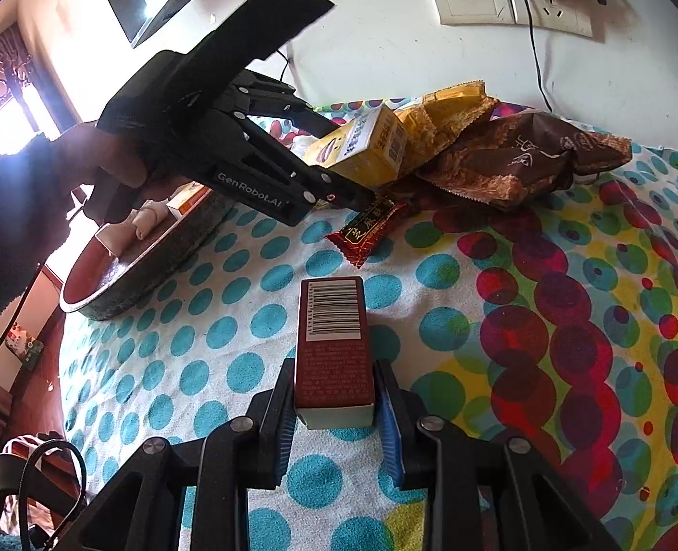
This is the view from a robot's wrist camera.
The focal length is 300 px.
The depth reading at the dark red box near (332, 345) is 109 mm.
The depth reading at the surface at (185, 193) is 302 mm.
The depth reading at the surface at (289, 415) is 85 mm.
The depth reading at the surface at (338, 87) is 368 mm.
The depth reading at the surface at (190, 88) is 96 mm.
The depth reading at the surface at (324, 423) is 104 mm.
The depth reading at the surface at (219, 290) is 208 mm.
